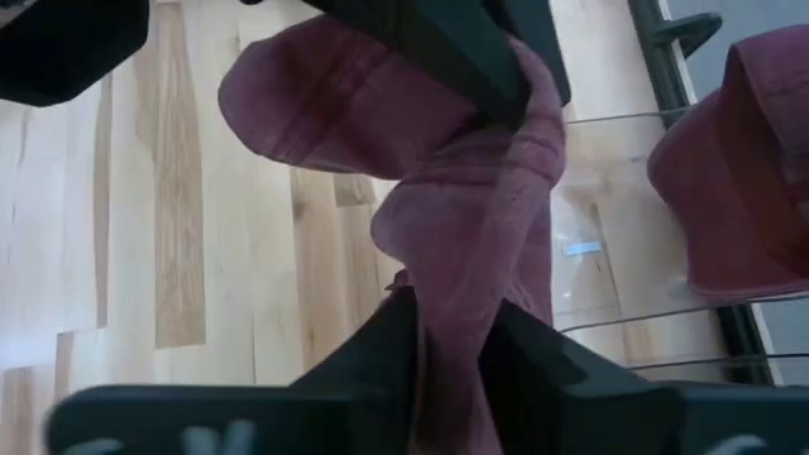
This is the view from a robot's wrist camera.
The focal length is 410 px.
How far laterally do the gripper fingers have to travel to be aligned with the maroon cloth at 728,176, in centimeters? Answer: 25.5 cm right, more or less.
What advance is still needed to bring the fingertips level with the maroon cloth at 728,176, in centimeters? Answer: 23.5 cm more.
